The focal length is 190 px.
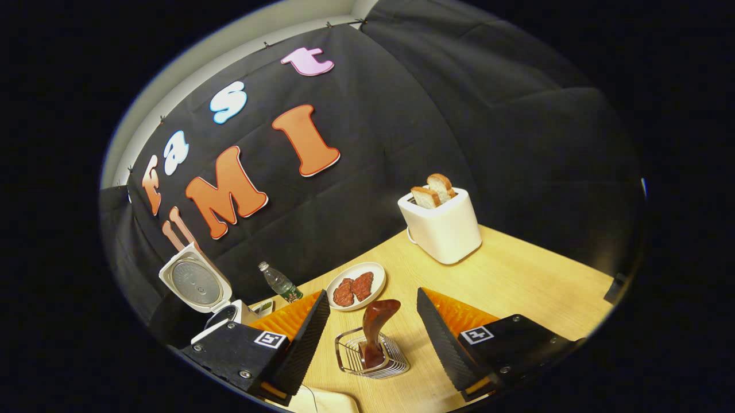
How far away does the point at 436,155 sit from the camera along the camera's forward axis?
0.636 m

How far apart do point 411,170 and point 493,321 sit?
61.9 cm

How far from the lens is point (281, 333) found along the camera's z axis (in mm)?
71

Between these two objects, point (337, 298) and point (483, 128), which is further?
point (483, 128)

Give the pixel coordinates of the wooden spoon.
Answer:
[376, 332]

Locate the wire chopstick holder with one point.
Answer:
[370, 358]

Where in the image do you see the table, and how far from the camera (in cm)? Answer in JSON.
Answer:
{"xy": [517, 275], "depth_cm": 21.7}

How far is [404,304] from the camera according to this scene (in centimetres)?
32.2

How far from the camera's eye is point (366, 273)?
48.1 cm

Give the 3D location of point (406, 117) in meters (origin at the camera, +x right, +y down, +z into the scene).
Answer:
(0.139, -0.392, 0.593)

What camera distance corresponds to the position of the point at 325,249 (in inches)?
26.11

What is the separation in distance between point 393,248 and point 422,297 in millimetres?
448

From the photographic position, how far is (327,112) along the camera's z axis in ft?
1.829

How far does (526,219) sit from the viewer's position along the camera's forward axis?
1.613 ft

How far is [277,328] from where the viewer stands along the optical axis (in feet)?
0.246

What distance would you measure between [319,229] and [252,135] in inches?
19.04

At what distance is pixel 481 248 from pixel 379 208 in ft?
1.277

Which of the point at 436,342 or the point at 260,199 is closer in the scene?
the point at 436,342

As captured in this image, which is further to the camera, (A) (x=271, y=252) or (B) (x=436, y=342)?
(A) (x=271, y=252)

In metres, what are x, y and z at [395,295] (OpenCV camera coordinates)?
(0.058, 0.212, 0.365)
